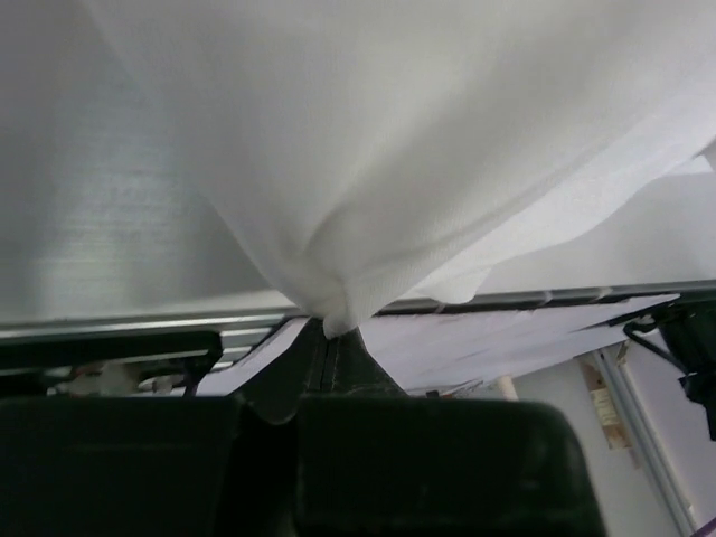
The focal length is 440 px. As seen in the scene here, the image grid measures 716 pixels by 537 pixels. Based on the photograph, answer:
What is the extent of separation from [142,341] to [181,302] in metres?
0.037

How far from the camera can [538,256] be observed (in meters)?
0.216

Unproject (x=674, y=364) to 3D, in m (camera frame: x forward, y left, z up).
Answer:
(0.467, -0.349, -0.098)

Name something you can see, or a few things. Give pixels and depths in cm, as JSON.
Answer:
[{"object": "cloth", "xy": [392, 168], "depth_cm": 10.8}]

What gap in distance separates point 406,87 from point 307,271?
6.4 centimetres

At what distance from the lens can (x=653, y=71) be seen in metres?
0.098

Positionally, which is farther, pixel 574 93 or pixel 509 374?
pixel 509 374

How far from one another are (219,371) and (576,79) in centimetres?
23.5

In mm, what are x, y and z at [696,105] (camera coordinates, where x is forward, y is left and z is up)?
(111, -88, 42)

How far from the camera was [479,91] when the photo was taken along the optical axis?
0.303 ft

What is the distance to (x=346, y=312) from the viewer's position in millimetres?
136

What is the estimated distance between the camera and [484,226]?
0.134 metres

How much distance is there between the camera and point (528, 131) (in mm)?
106

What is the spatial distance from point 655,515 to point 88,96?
0.983 metres

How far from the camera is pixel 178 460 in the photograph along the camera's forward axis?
3.2 centimetres

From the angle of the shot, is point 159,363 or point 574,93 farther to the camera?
point 159,363

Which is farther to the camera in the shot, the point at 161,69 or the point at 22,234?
the point at 22,234

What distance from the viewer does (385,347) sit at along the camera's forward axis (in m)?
0.293
